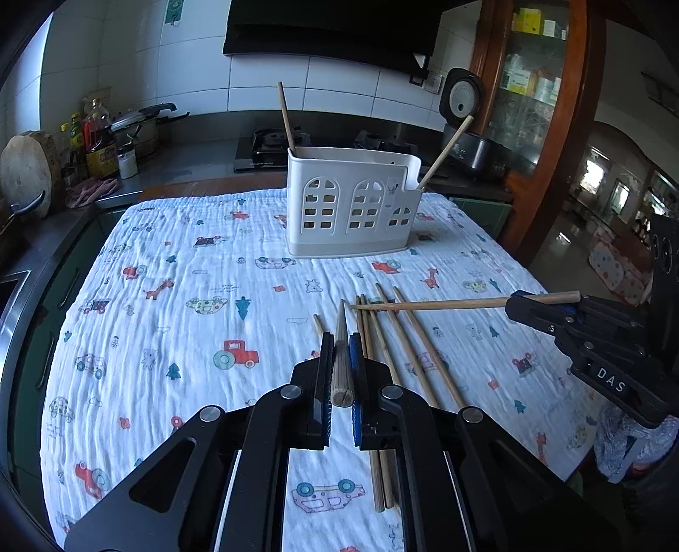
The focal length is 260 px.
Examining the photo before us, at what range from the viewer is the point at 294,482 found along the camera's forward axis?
153 mm

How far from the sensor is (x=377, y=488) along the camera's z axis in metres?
0.153

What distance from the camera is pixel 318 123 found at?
1.013 m

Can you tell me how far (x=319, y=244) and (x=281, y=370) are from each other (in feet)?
0.606

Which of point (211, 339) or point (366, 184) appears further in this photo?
point (366, 184)

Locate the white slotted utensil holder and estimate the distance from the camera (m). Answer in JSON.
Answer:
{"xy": [352, 212], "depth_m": 0.336}

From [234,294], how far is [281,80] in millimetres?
1009

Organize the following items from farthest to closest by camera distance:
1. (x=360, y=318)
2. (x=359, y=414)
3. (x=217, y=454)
(x=360, y=318)
(x=359, y=414)
(x=217, y=454)

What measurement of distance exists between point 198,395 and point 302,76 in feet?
3.795

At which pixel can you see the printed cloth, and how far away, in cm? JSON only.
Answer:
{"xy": [178, 323], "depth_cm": 24.6}

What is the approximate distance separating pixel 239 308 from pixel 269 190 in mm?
318

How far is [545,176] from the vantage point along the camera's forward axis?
31.23 inches

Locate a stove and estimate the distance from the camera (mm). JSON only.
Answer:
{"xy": [272, 142], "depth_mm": 764}

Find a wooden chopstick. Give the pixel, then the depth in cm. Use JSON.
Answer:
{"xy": [342, 365], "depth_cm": 9.5}

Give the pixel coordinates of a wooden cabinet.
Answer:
[539,106]

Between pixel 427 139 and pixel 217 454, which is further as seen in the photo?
pixel 427 139

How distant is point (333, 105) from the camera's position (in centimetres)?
99.4

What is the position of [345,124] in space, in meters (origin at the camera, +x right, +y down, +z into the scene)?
(0.012, -0.678, 1.050)

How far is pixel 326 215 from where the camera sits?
331 mm

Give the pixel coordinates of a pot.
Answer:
(136, 132)

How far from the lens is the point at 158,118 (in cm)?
67.3

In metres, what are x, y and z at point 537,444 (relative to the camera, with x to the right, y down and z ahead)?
(0.211, 0.185, 0.178)

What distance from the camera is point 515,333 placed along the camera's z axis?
1.000ft
